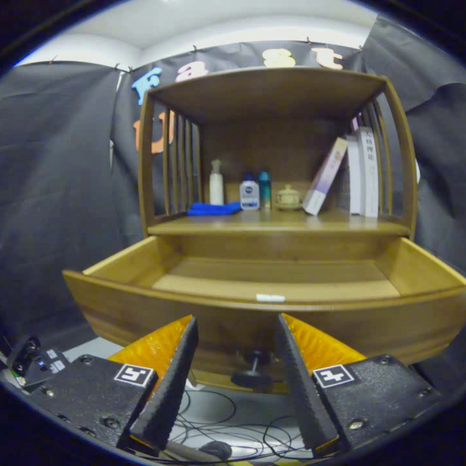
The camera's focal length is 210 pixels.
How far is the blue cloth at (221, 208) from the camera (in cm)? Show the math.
Actual size ≈ 14.6 cm
Opposite edges: (190, 208), (241, 208)
Size in the image = 241 - 190 = 51 px
Depth = focal length · actual size / size in the image = 210 · 14.6 / 51 = 60.1 cm
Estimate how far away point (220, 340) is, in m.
0.16
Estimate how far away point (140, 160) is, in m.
0.38
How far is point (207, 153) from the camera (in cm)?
67.2
